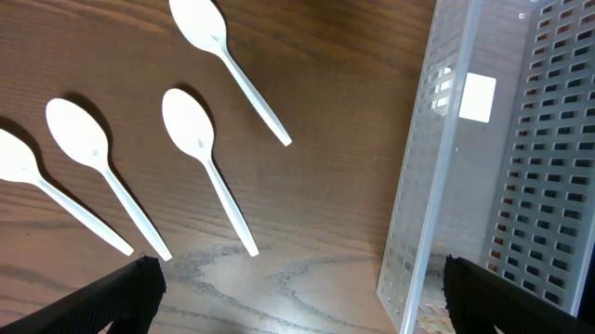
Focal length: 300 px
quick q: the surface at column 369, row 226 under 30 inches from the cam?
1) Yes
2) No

1

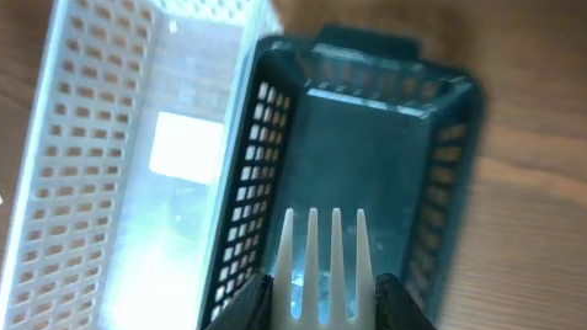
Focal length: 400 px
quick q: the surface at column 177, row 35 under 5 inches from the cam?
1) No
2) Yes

1

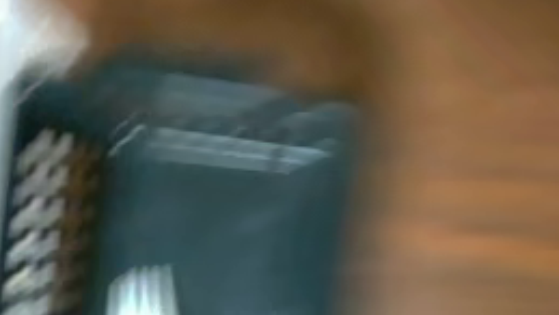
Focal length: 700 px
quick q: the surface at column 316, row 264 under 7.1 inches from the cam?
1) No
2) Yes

1

